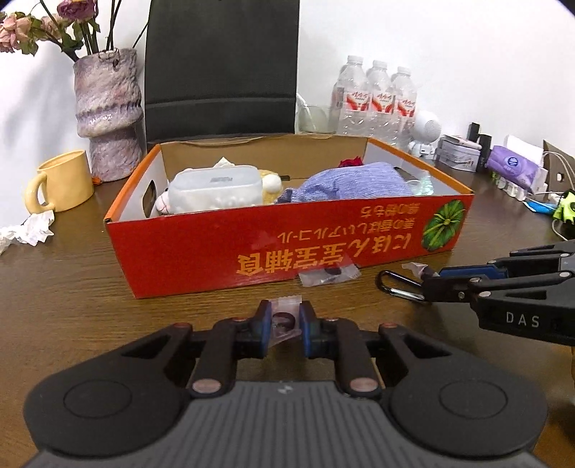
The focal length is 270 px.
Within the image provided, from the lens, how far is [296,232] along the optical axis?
0.626ft

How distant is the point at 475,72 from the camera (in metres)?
0.522

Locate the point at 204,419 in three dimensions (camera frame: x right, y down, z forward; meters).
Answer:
(-0.017, 0.038, 0.047)

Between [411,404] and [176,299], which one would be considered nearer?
[411,404]

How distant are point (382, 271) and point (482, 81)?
2.579 ft

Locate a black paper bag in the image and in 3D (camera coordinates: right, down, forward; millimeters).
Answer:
(221, 68), at (-105, -280, 360)

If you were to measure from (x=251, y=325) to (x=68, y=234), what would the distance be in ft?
1.039

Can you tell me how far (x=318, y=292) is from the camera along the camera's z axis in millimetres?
211

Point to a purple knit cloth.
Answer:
(354, 183)

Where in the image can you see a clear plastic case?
(215, 190)

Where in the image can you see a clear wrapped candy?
(283, 318)

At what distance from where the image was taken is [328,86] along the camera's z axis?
51.2 cm

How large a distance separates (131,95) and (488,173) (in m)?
0.902

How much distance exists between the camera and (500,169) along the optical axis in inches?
19.25

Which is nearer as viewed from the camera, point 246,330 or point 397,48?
point 246,330

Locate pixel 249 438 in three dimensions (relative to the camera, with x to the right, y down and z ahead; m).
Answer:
(-0.007, 0.039, 0.042)

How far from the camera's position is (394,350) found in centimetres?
7.7

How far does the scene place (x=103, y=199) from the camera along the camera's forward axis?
0.352 metres

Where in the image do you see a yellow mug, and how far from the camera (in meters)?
(62,185), 0.299 meters

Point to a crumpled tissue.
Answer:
(28, 230)

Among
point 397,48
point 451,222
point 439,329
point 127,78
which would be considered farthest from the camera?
point 397,48

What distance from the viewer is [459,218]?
0.781 ft

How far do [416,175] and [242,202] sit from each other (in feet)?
0.819
